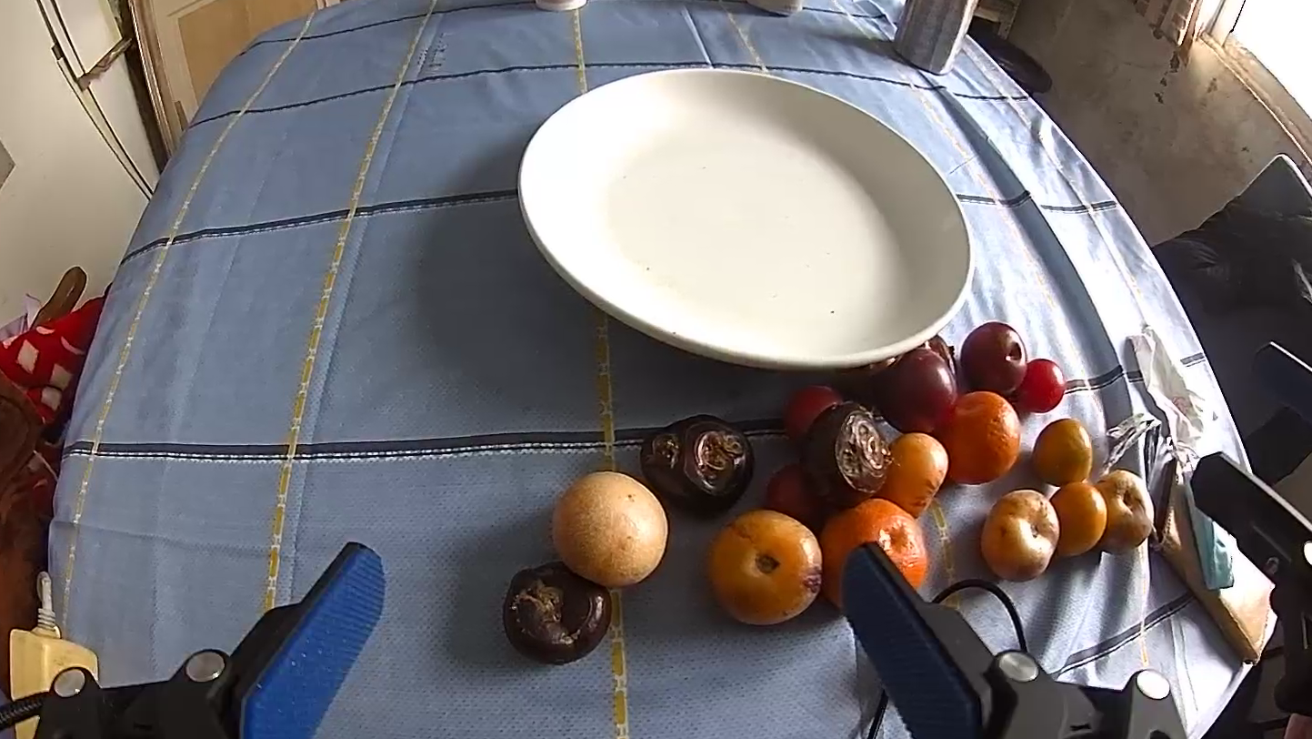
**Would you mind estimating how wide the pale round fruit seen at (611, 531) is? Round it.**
It's about 4 cm across.

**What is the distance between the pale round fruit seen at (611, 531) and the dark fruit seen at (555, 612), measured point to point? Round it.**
I get 4 cm.

